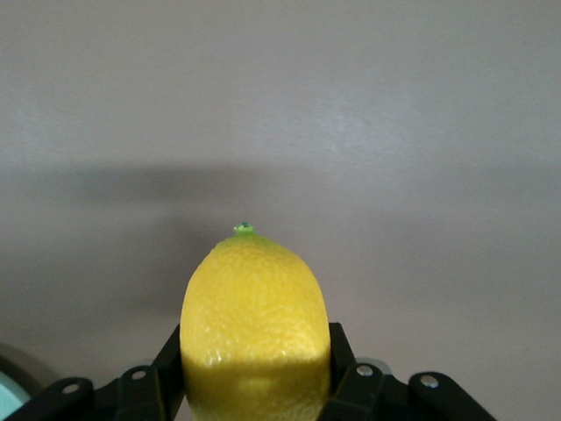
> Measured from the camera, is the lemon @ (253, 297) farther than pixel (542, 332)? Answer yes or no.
no
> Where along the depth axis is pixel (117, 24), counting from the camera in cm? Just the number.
24.6
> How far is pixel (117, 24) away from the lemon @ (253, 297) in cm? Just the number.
23.4
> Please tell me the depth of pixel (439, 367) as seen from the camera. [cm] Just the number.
30.8
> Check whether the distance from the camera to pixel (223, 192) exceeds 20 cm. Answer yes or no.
yes
